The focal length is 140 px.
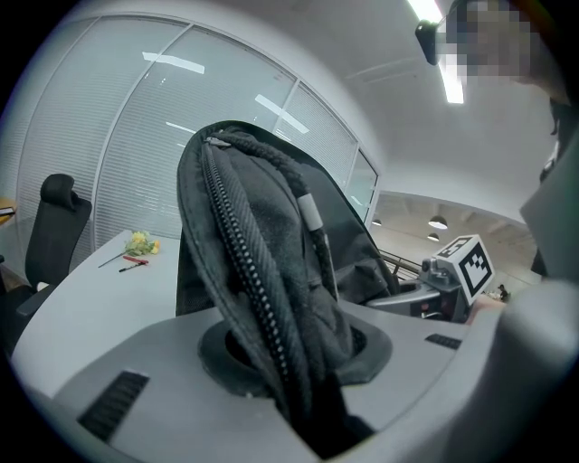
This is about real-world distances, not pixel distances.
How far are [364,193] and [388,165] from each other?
0.902m

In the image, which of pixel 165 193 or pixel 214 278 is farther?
pixel 165 193

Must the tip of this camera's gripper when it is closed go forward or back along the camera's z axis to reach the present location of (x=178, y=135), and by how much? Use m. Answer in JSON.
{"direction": "forward", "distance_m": 0.492}

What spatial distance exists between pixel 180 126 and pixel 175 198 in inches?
18.47

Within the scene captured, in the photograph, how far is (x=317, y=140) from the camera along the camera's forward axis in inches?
47.49

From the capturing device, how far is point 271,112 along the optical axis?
34.67 inches

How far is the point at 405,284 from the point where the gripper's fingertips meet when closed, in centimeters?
19.5

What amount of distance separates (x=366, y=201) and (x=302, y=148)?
1.598m

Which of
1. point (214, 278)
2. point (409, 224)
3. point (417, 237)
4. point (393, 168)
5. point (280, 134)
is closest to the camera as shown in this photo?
point (214, 278)

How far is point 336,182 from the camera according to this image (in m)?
1.504

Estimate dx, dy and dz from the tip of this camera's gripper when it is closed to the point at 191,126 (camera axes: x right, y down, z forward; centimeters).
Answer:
(-63.9, -72.4, 51.5)

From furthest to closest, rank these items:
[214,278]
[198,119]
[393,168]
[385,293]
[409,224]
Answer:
[409,224]
[393,168]
[198,119]
[385,293]
[214,278]

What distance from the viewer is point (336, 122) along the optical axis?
1.286 meters

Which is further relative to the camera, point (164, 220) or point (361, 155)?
point (361, 155)

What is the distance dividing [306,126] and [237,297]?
146.2 centimetres

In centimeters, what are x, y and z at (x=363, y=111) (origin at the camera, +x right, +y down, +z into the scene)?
(106.4, -174.9, 146.9)

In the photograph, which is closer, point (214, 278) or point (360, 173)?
point (214, 278)

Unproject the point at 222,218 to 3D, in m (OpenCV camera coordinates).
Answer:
(-0.042, -0.008, 0.078)

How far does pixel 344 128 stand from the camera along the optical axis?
1.381 meters

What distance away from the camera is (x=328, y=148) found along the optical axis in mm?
1318

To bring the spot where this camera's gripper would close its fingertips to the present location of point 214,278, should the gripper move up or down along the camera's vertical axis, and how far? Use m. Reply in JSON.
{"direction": "up", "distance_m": 0.028}

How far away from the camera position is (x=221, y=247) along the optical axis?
0.076 m

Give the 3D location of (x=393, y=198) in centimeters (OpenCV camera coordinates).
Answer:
(208.9, -66.4, 235.6)

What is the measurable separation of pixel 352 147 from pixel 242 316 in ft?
6.725

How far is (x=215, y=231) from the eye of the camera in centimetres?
7.9

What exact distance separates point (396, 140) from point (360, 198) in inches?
60.94

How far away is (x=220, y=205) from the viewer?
0.264 ft
